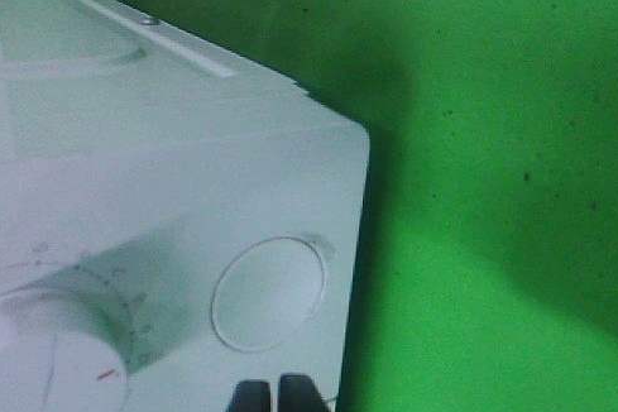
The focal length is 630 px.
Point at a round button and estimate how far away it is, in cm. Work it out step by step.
Position in the image: (267, 296)
Endpoints: (221, 339), (313, 247)
Span in pixels = √((313 - 221)² + (339 - 247)²) = 130 px
Real span ≈ 3.4 cm
Distance = focal length · real span / span in pixels = 630 · 3.4 / 130 = 16.5 cm
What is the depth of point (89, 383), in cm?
13.7
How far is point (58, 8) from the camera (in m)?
0.28
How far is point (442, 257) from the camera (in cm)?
17.1
